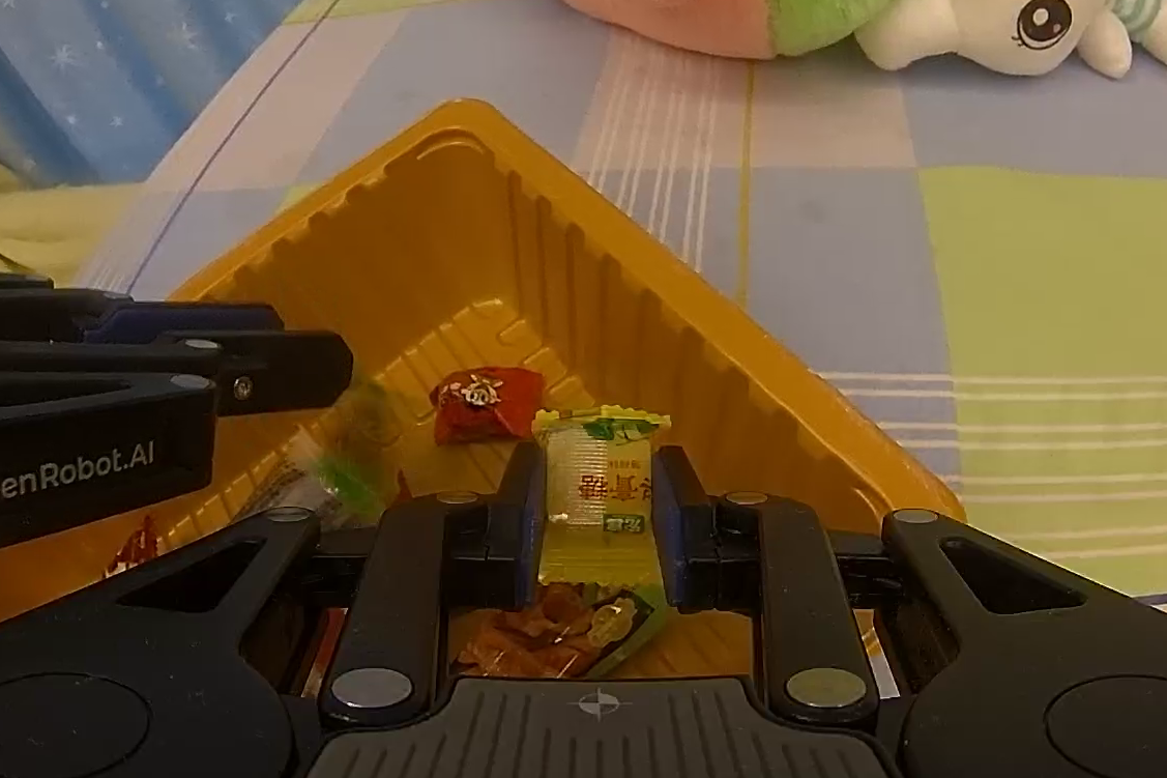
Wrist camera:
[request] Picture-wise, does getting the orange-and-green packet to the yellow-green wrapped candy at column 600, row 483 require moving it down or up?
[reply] Up.
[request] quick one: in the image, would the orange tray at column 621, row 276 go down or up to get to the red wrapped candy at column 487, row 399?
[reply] Down.
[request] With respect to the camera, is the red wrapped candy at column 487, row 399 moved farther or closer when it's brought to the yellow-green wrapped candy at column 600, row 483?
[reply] Closer.
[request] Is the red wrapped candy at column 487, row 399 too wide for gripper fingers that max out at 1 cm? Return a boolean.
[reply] True
